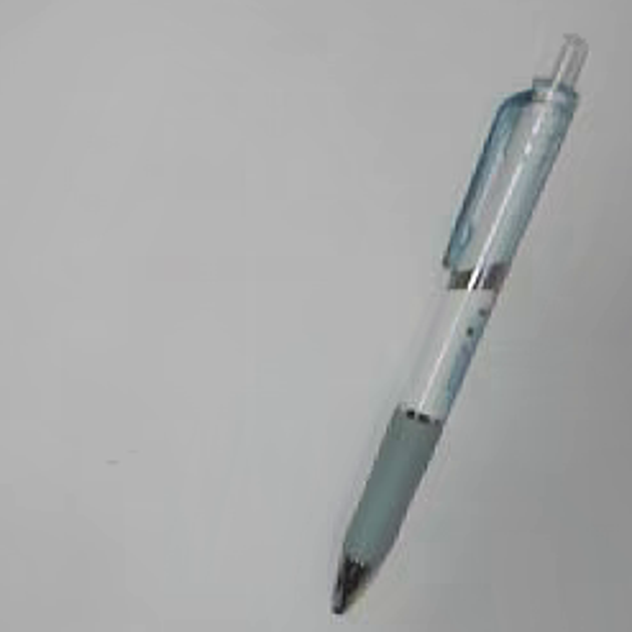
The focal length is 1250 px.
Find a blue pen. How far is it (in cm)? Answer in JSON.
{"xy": [533, 118], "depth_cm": 28.5}
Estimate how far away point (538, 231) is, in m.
0.299
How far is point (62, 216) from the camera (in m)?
0.286
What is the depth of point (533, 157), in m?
0.287
